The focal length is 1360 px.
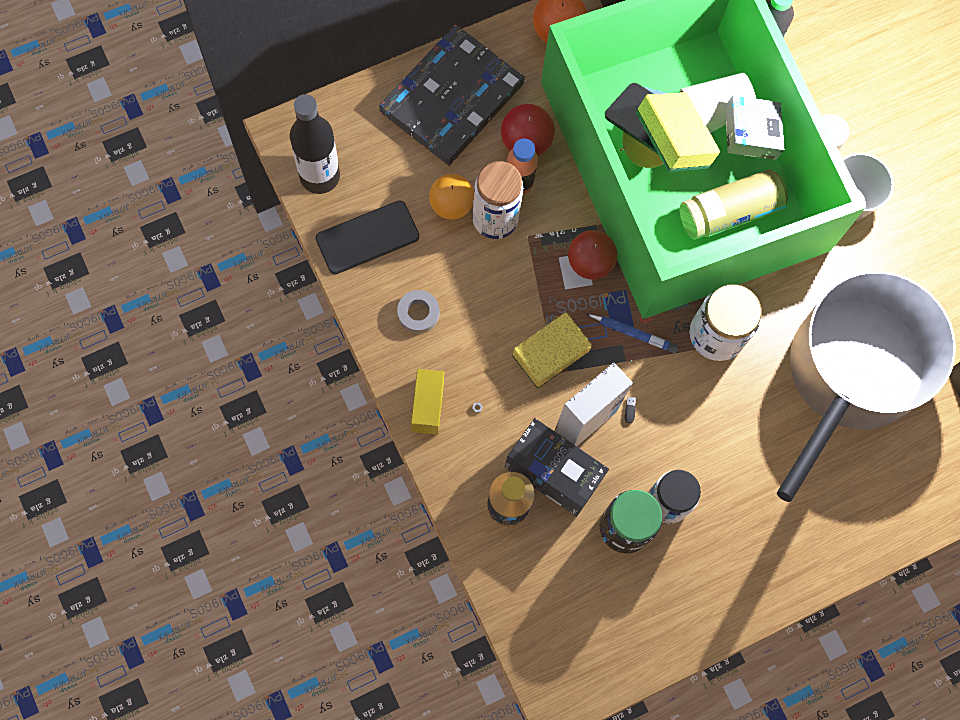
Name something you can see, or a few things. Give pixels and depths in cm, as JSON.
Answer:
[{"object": "pot", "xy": [867, 358], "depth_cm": 194.8}, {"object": "block", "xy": [427, 401], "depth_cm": 186.0}]

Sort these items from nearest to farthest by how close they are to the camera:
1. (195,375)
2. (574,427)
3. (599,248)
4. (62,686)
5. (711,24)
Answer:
(574,427) → (599,248) → (711,24) → (62,686) → (195,375)

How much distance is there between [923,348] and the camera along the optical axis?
194.1cm

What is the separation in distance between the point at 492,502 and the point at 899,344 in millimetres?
647

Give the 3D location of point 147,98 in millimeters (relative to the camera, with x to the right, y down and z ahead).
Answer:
(-680, -535, 2778)

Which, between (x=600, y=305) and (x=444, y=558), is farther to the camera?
(x=444, y=558)

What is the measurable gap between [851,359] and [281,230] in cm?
123.0

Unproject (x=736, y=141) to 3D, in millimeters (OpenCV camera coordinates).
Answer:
(355, -303, 1882)

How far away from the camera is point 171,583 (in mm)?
2518

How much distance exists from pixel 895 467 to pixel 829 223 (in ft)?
1.186

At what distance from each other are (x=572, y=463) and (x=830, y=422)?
345 millimetres

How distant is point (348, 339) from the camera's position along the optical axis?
1935 mm

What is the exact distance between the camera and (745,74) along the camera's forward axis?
194.9 cm

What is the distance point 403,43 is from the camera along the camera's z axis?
2.343m

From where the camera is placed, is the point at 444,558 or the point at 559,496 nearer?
the point at 559,496

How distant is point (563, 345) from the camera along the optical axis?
190.7 cm

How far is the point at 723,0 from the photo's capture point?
6.522ft

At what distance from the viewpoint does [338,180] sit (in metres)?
1.996
